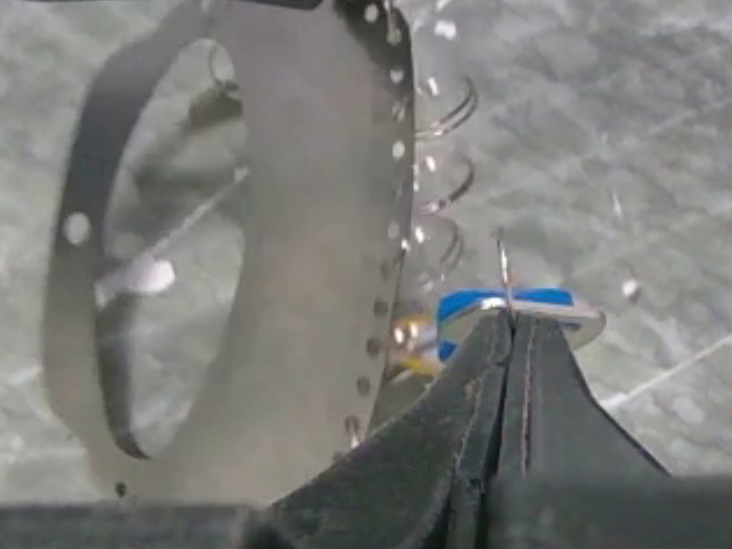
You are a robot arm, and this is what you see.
Could you estimate how far point 340,168 is from the camera, in cm? A rough figure will do. Return JSON. Answer: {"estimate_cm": 27}
What's the depth of point 396,319 in this frame, in cm? A rough figure will do. Return JSON. Answer: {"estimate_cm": 26}
Say how far point 105,417 is from point 91,222. (in cm) A rough figure will do. Return JSON. Answer: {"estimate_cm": 6}
Estimate how far from the lens point 463,140 is. (in cm) A rough figure will do. Return JSON. Answer: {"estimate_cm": 33}
In this picture, how far from the camera is point 621,26, in cm? A rough figure will do. Return JSON. Answer: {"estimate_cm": 34}
Give the 3D distance separating point 463,140 and point 340,168. (in cm) A rough figure will do. Return JSON. Answer: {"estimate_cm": 7}
